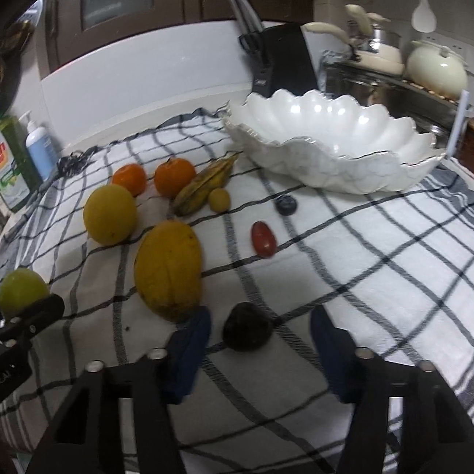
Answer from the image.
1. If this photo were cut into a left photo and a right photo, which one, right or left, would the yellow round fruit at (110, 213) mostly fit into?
left
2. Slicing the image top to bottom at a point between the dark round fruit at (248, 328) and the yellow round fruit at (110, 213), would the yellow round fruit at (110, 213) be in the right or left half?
left
